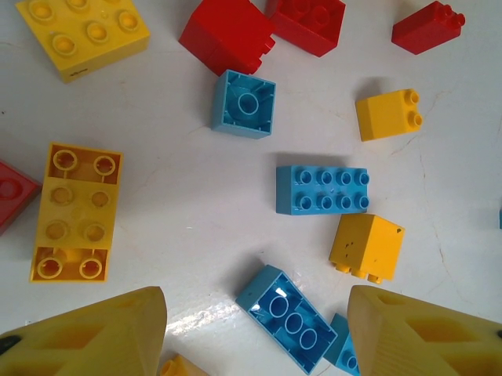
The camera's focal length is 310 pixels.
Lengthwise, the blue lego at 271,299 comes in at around 6.6 centimetres.
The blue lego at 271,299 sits 18.1 centimetres from the camera.
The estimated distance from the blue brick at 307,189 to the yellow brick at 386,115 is 8.8 centimetres.
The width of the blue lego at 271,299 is 3.0 centimetres.
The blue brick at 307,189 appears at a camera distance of 19.7 centimetres.
